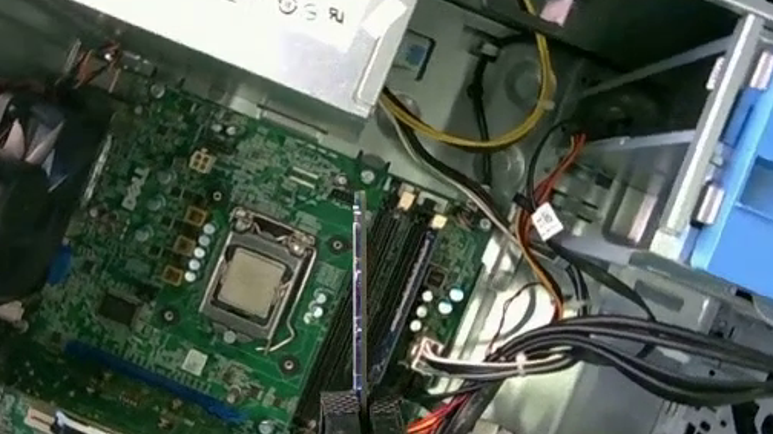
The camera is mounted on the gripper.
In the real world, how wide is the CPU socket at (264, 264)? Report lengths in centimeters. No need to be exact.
Probably around 5 centimeters.
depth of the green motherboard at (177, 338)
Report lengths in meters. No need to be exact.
0.35 meters or so.
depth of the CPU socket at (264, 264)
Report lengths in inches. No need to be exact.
14 inches from the camera.
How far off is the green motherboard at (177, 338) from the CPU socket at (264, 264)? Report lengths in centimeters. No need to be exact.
About 7 centimeters.
